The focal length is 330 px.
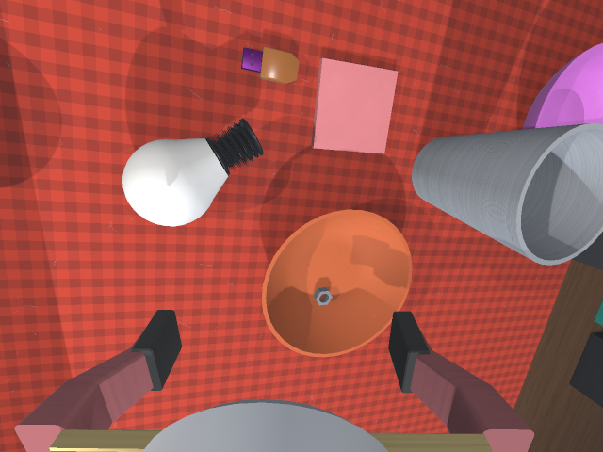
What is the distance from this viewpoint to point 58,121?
190 millimetres

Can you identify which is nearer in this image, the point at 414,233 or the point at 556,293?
the point at 414,233

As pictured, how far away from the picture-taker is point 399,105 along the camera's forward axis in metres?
0.252

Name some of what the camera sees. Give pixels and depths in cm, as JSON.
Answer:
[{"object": "bowl", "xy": [350, 273], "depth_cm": 28.0}, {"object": "bulb", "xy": [185, 173], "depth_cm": 17.4}, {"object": "plug", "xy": [271, 64], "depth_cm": 20.8}, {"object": "cup", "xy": [502, 178], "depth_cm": 18.2}, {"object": "nut", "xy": [325, 298], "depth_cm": 27.6}, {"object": "tile", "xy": [352, 106], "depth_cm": 23.5}]

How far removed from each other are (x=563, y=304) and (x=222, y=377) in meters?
2.030

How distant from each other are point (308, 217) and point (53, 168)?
0.169 meters

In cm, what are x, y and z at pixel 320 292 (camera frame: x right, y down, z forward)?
(1.6, 5.5, 26.8)

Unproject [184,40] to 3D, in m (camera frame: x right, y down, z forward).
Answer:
(-0.071, -0.112, 0.197)

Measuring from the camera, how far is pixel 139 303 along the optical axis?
237mm

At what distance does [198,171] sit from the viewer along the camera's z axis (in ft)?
0.588

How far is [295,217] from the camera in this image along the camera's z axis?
0.831 feet

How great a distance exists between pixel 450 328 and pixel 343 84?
0.891 ft

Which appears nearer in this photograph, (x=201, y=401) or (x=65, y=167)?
(x=65, y=167)

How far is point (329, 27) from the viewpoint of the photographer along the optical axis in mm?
219

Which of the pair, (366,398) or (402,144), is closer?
(402,144)

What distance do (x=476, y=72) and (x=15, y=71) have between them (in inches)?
12.28

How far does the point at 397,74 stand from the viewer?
238 millimetres

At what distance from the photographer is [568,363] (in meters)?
1.875
